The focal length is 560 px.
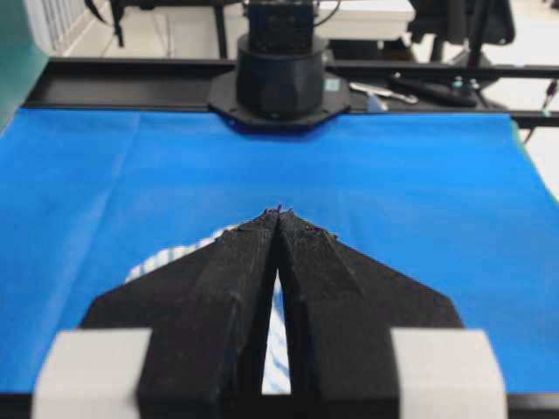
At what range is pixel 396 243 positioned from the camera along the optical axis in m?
0.579

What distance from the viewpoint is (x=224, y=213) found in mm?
619

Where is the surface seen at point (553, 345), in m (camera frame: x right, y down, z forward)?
(0.241, 0.119, 0.470)

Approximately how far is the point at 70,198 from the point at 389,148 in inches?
16.04

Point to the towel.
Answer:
[167,258]

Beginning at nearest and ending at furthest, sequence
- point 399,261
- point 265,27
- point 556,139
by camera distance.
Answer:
point 399,261 < point 265,27 < point 556,139

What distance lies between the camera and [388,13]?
1.538 m

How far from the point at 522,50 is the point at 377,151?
8.494 feet

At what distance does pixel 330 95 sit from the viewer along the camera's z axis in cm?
85.1

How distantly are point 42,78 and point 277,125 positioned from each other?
0.447 metres

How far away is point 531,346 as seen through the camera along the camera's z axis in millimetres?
468

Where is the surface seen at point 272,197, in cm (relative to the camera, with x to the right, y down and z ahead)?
(0.3, -0.9, 64.3)

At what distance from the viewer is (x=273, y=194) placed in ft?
2.134

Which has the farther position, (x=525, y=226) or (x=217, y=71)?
(x=217, y=71)

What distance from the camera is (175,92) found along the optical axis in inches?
35.36

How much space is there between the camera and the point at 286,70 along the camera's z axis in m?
0.763

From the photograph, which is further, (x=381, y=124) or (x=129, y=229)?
(x=381, y=124)

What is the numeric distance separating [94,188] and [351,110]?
39.3cm
